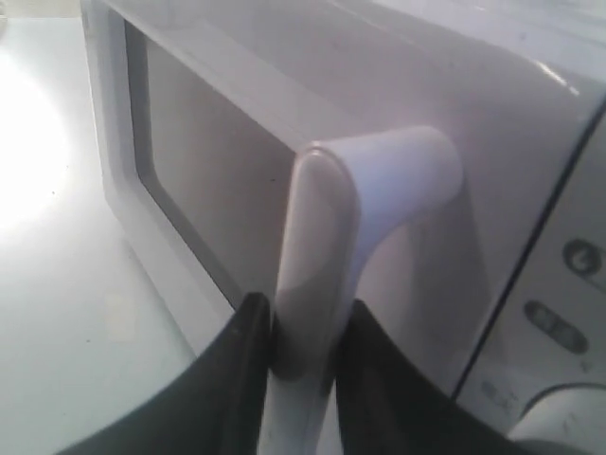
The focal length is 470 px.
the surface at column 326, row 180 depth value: 87 mm
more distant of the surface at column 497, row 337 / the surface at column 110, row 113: the surface at column 110, row 113
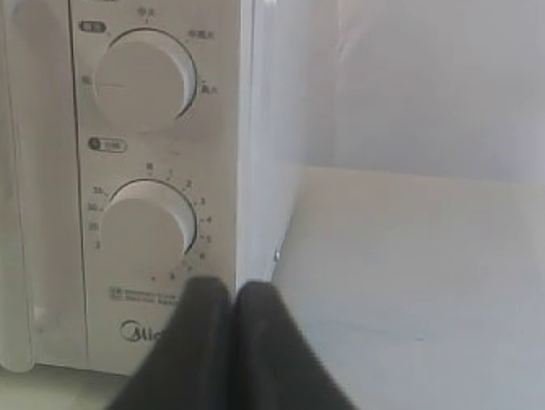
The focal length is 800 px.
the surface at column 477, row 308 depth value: 552 mm
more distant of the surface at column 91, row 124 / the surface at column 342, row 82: the surface at column 342, row 82
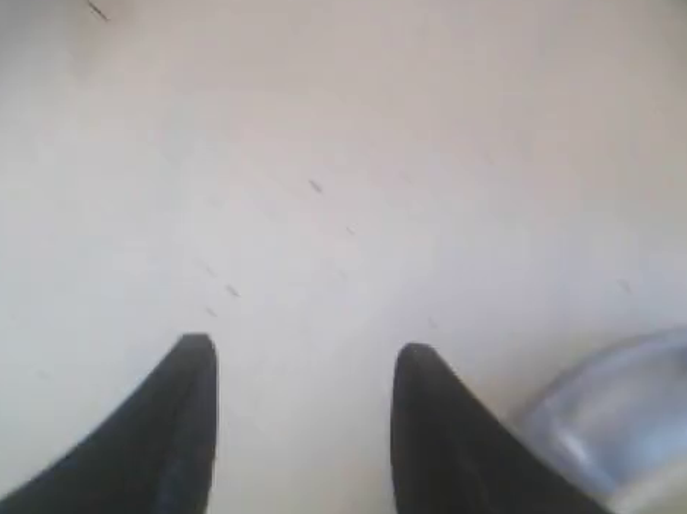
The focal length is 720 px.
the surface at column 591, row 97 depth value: 270 mm
